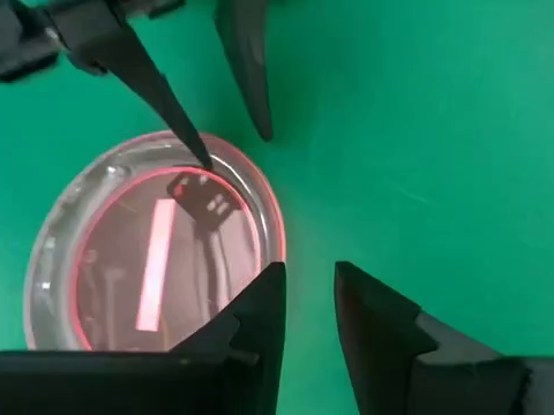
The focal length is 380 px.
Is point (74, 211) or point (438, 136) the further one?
point (74, 211)

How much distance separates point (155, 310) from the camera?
0.198 m

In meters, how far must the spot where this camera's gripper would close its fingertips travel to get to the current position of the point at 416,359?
0.053

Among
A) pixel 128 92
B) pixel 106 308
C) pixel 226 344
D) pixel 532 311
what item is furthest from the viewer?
pixel 128 92

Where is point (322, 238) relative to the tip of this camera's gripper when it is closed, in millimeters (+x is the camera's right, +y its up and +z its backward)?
(14, 5, -77)

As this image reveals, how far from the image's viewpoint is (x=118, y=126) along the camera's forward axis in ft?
0.818

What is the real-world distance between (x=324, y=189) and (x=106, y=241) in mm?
130

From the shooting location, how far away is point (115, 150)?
8.91 inches

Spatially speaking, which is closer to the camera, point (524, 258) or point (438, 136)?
point (524, 258)

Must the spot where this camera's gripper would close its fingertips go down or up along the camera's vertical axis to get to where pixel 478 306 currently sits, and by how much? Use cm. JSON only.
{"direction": "down", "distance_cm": 2.2}

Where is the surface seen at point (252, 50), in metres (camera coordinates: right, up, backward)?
(-0.012, 0.073, -0.173)

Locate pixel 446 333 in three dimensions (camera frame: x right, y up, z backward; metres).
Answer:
(0.030, -0.022, -0.065)

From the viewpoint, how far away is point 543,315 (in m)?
0.151

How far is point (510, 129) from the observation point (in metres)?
0.178

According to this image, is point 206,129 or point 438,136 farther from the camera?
point 206,129

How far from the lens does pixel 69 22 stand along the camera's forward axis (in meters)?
0.144

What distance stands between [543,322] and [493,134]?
87mm

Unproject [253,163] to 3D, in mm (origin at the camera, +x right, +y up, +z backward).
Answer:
(-13, 25, -210)

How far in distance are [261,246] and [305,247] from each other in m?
0.023

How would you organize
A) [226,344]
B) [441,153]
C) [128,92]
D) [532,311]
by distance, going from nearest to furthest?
1. [226,344]
2. [532,311]
3. [441,153]
4. [128,92]

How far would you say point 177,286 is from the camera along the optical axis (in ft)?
0.651

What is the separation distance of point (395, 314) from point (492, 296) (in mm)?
111

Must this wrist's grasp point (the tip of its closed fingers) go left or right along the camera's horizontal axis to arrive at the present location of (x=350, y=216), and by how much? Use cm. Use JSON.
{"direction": "right", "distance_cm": 2.7}

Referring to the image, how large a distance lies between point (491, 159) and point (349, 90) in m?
0.081

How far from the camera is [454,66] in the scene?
0.643 feet

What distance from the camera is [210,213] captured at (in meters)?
0.204

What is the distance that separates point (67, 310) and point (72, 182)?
0.081 meters
